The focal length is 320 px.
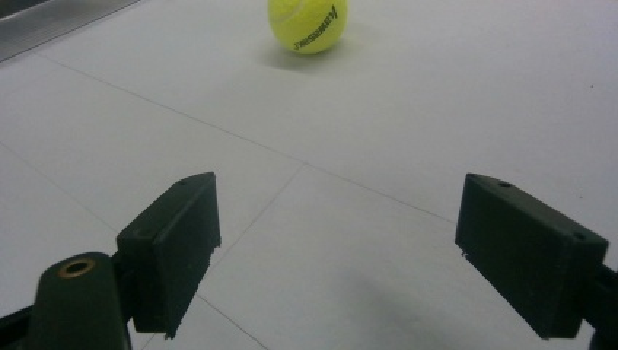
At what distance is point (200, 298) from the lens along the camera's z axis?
0.143 metres

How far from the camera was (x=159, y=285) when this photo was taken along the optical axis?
65 mm

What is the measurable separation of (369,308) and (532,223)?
0.082m

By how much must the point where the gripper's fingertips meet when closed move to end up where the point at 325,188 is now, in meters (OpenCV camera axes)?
(0.001, 0.001, 0.066)

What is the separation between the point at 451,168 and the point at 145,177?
185mm

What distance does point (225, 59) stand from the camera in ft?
0.969

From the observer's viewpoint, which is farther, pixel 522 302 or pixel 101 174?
pixel 101 174

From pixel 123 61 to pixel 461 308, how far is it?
1.152 ft

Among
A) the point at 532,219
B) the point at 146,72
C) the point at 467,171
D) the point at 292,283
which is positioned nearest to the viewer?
the point at 532,219

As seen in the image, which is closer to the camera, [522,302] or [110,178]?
[522,302]

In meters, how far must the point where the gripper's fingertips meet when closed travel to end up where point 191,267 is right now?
0.053

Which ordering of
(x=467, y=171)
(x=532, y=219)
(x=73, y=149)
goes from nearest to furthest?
(x=532, y=219)
(x=467, y=171)
(x=73, y=149)

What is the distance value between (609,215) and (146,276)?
0.641ft

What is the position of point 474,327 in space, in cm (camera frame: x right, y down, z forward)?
(6.5, 6.0, 12.3)

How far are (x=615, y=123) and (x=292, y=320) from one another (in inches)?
8.64

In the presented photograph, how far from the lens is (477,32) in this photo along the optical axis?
280 mm

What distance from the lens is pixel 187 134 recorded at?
0.224 metres

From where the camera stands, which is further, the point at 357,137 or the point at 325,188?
the point at 357,137

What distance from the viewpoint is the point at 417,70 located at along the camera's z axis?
248 millimetres

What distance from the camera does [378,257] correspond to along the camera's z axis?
147 millimetres

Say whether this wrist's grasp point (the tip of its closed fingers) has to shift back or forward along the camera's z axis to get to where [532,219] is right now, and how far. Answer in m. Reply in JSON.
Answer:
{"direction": "back", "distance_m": 0.044}

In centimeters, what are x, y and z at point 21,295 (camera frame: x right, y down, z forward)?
(-13.9, 5.8, 15.2)

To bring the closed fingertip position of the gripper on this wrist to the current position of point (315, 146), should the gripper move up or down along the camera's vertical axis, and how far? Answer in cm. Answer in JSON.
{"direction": "up", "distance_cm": 2.4}

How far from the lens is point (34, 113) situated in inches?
10.46

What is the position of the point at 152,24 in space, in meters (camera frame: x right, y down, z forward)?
(-0.186, -0.179, 0.374)

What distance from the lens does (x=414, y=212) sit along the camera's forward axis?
6.38 inches

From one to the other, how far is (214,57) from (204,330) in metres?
0.246
